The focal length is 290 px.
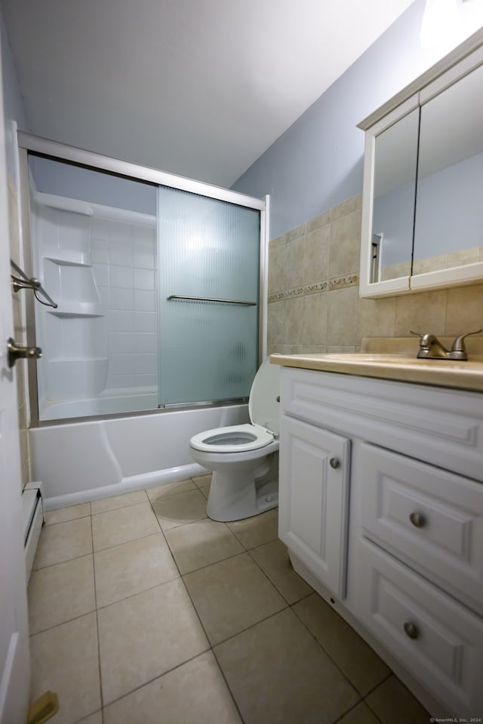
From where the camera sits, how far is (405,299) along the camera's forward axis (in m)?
1.18

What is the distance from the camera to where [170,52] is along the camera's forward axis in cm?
135

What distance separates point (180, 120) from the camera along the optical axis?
1.75m

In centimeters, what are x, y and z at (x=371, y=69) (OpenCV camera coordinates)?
(58, -131, 129)

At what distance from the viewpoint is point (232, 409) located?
6.62ft

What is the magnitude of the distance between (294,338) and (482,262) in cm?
101

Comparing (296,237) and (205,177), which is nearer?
(296,237)

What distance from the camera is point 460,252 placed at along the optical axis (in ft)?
3.22

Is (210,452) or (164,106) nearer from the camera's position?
(210,452)

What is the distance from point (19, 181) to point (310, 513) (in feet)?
6.24

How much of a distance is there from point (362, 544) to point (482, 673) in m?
0.28

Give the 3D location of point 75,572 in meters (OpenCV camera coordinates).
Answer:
(-0.64, 0.81, 1.12)

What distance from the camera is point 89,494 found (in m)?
1.59

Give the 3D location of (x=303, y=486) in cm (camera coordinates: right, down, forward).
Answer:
(20, 41, 96)

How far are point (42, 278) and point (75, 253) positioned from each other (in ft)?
1.16

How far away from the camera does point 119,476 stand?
1672mm

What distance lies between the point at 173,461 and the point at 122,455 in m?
0.31

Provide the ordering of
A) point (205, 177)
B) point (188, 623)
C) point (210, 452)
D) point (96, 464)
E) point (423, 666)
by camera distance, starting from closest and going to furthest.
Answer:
point (423, 666) → point (188, 623) → point (210, 452) → point (96, 464) → point (205, 177)

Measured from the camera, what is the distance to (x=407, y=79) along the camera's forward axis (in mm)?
1156

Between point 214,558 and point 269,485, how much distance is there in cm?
49

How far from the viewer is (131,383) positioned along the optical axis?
2633mm

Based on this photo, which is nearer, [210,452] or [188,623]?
[188,623]

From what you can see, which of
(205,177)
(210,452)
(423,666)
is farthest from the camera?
(205,177)
